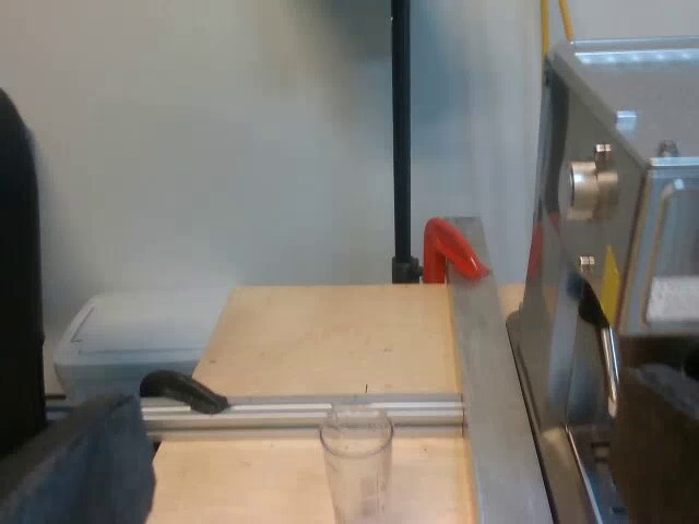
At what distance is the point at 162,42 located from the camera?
973mm

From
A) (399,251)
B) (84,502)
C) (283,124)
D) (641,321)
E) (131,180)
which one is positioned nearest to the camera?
(84,502)

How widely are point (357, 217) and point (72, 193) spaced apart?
0.49 meters

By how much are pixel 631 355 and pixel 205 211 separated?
0.79 metres

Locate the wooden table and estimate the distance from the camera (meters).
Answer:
(328, 338), 0.732 meters

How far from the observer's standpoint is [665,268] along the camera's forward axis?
32.7 centimetres

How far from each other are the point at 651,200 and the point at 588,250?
8.8 cm

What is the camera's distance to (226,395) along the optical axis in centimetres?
62.3

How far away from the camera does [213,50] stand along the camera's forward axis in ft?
3.18

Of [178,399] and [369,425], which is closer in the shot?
[369,425]

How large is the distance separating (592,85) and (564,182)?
59 mm

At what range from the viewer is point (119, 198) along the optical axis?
1.13 meters

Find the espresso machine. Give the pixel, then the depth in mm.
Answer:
(612, 274), 354 mm

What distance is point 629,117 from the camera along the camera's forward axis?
34.6 centimetres

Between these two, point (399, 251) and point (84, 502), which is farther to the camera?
point (399, 251)

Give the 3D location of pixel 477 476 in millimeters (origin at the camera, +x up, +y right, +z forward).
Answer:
(-147, 88, 493)

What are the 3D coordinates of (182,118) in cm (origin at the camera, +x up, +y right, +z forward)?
(24.9, -27.3, 103.5)

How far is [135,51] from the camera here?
98.7cm

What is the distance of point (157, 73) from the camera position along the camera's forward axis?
1.00 metres
